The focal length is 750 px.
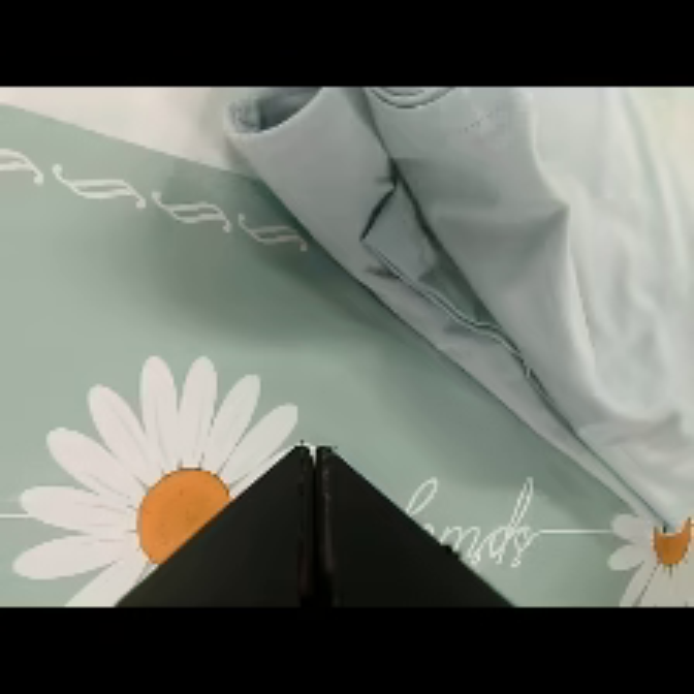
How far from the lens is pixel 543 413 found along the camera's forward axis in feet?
1.238

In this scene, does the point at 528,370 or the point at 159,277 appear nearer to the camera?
the point at 159,277

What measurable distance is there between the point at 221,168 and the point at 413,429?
139 mm

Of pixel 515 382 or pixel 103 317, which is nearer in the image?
pixel 103 317

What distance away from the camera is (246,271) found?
0.287 meters

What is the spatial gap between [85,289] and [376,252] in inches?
4.93

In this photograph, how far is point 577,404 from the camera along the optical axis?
1.279ft

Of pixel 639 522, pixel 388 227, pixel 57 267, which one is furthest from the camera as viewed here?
pixel 639 522

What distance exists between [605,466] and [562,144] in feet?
0.568

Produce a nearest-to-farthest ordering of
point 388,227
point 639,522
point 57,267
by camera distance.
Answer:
point 57,267 < point 388,227 < point 639,522

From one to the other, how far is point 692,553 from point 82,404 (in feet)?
1.231

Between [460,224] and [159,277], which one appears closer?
[159,277]

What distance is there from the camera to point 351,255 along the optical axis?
313 millimetres

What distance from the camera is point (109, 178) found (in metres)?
0.259

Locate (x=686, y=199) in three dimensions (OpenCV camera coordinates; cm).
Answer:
(21.5, -9.5, 44.2)

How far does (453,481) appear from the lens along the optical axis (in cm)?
34.5

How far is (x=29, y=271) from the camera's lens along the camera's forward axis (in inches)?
9.63

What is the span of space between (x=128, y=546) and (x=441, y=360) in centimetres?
16.0

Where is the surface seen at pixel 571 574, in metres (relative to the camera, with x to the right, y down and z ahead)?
(0.130, 0.113, 0.390)

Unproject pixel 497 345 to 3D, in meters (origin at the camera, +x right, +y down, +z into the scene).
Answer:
(0.084, -0.007, 0.360)

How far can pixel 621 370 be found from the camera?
40.9 cm

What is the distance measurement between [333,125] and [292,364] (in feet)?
0.328

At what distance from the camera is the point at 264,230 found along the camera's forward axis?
0.291 metres
